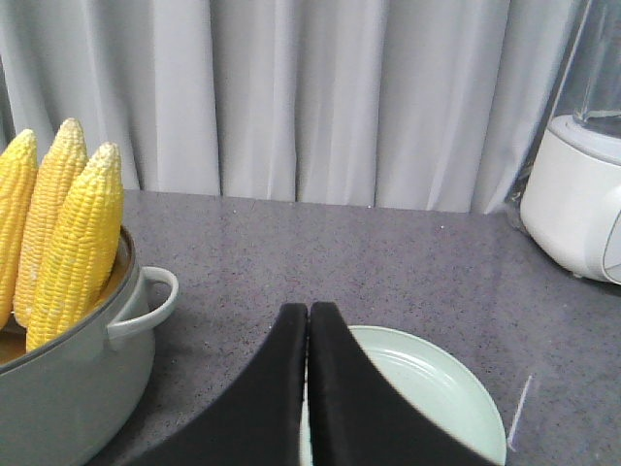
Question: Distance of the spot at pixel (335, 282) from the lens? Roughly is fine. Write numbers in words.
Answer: five hundred ninety-seven millimetres

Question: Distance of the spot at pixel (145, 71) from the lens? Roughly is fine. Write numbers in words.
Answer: seven hundred six millimetres

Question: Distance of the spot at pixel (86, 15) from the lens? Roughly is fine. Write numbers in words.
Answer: six hundred forty-three millimetres

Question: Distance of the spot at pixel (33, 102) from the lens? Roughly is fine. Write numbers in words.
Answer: seven hundred seventeen millimetres

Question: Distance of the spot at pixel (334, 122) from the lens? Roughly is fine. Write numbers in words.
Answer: seven hundred thirty millimetres

